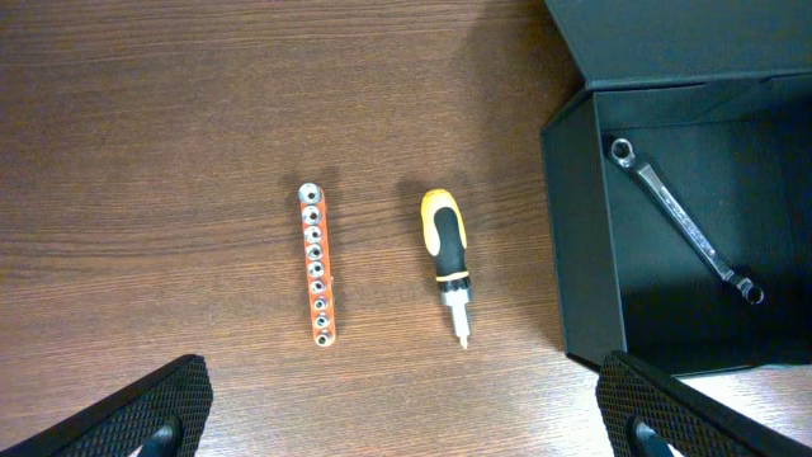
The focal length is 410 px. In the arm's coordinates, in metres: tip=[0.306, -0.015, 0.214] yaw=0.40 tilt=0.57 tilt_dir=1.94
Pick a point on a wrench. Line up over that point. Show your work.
Wrench: at (622, 151)
Going straight down, the gripper lands at: (399, 307)
Offset right in the image ~ 0.178 m
Offset up in the image ~ 0.126 m
Image right, in the arm's axes = (cos(yaw), sin(yaw)) = (cos(0.40), sin(0.40)) = (0.921, 0.389)
Image up, in the arm's axes = (-sin(yaw), cos(yaw)) = (-0.389, 0.921)
Move = offset right * image right + offset up * image up = 0.178 * (0.921, 0.389) + 0.126 * (-0.389, 0.921) = (0.115, 0.185) m
New position = tip + move = (0.306, -0.015) + (0.115, 0.185) = (0.421, 0.170) m
Distance to move = sqrt(0.115**2 + 0.185**2) = 0.218 m
Already lined up (within 0.02 m)? 0.218 >= 0.02, so no
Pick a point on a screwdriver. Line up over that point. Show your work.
Screwdriver: at (444, 229)
Going straight down, the gripper lands at: (399, 307)
Offset right in the image ~ 0.031 m
Offset up in the image ~ 0.058 m
Image right, in the arm's axes = (cos(yaw), sin(yaw)) = (cos(0.40), sin(0.40)) = (0.921, 0.389)
Image up, in the arm's axes = (-sin(yaw), cos(yaw)) = (-0.389, 0.921)
Move = offset right * image right + offset up * image up = 0.031 * (0.921, 0.389) + 0.058 * (-0.389, 0.921) = (0.006, 0.065) m
New position = tip + move = (0.306, -0.015) + (0.006, 0.065) = (0.312, 0.050) m
Distance to move = sqrt(0.006**2 + 0.065**2) = 0.065 m
Already lined up (within 0.02 m)? 0.065 >= 0.02, so no
